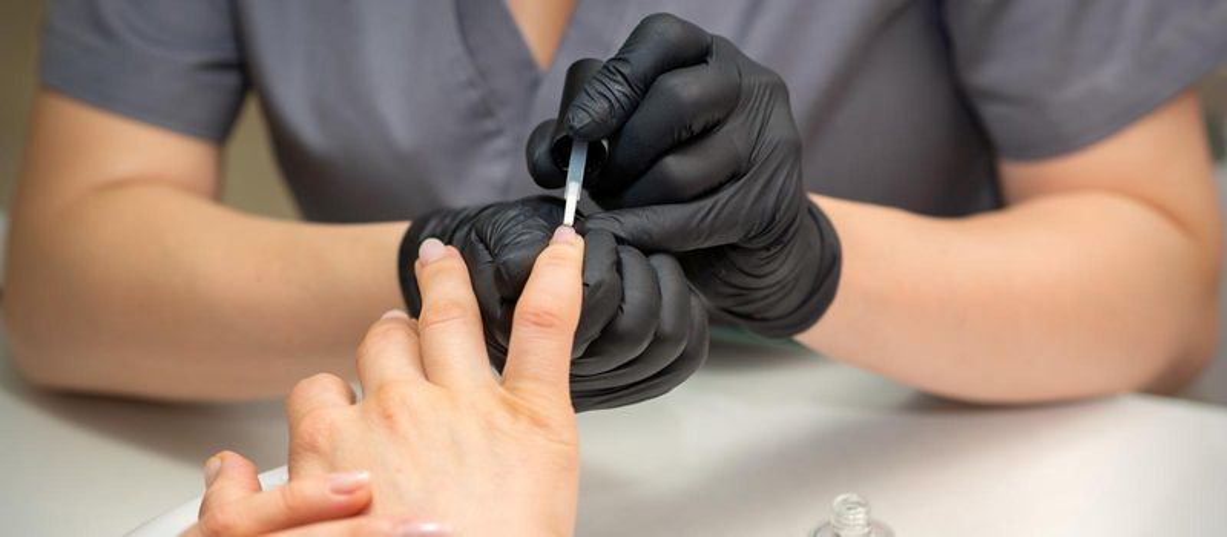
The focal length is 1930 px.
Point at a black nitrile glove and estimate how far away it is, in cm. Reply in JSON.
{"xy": [706, 175], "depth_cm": 77.8}
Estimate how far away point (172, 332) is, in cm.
100.3
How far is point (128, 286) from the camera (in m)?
1.010
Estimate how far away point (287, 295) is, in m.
0.979
